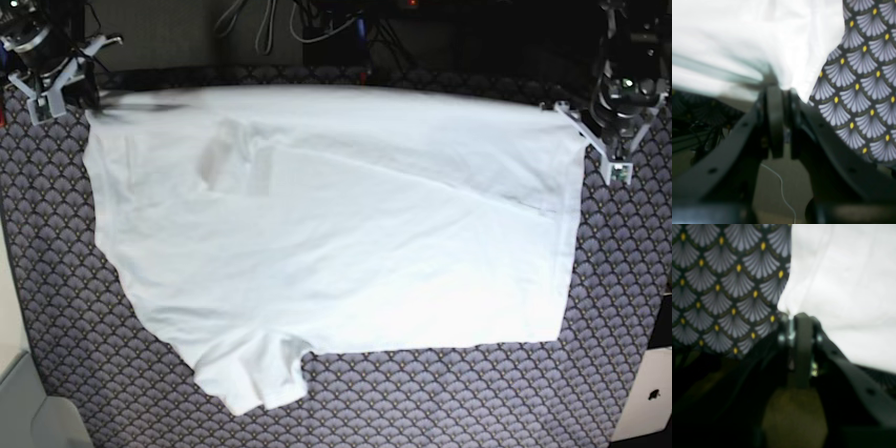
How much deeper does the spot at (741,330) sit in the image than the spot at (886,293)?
It's 4.6 centimetres farther away.
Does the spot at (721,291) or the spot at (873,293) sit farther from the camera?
That's the spot at (721,291).
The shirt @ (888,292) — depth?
Roughly 12.2 centimetres.
